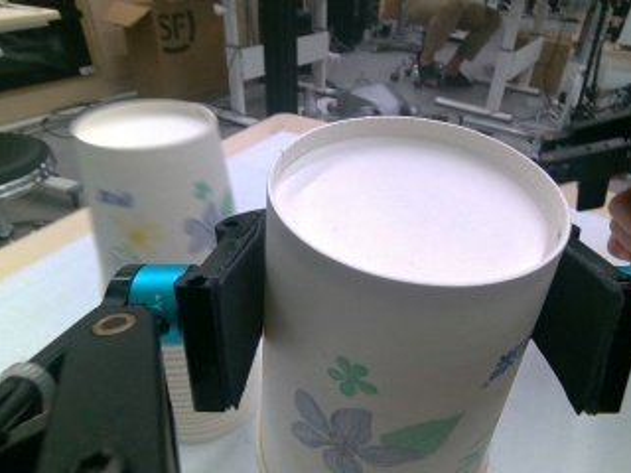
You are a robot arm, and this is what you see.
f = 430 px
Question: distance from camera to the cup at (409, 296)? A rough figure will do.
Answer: 7 cm

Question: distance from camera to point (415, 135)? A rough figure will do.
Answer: 11 cm

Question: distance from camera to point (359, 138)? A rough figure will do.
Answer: 11 cm

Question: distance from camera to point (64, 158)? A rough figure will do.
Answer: 191 cm

